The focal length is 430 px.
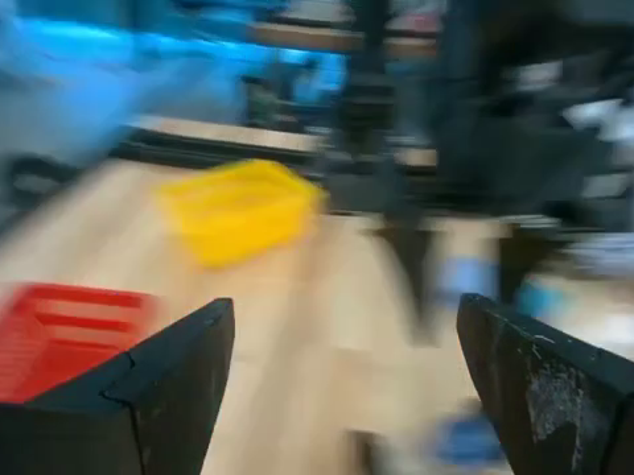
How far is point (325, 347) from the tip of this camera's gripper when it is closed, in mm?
271

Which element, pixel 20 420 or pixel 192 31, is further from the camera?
pixel 192 31

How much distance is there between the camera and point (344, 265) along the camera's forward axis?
18.39 inches

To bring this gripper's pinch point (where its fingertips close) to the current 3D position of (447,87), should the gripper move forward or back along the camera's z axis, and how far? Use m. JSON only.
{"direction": "forward", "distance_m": 0.139}

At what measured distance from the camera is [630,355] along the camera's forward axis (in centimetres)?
37.9

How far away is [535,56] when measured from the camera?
20.9 centimetres

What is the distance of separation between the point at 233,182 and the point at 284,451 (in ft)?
1.117

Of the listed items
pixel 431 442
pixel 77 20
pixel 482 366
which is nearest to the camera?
pixel 482 366

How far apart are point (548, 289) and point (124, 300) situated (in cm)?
37.9

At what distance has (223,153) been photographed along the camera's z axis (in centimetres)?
67.5

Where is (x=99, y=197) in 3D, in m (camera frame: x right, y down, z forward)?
(-0.289, -0.054, 0.563)

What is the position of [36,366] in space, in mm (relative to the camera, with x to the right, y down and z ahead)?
(-224, 103, 335)

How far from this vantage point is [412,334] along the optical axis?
1.274 feet

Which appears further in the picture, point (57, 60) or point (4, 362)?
point (57, 60)

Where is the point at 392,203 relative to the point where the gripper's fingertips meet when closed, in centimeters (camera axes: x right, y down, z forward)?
(3.1, -3.8, 11.6)

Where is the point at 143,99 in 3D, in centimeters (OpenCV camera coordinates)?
(-139.2, -110.6, 340.3)

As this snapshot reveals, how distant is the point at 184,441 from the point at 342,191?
0.569 feet

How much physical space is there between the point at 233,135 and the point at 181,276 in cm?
38.4

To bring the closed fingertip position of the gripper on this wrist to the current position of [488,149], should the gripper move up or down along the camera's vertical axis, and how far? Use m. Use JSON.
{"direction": "up", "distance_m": 0.068}

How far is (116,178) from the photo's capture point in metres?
0.607

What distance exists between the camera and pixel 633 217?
9.99 inches

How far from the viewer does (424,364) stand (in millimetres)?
361

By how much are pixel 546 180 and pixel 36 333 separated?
0.377 m

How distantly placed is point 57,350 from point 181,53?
410.0 centimetres

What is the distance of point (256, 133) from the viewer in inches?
30.18

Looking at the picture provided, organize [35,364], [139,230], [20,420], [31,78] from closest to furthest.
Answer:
1. [20,420]
2. [35,364]
3. [139,230]
4. [31,78]

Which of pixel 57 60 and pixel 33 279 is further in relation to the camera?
pixel 57 60
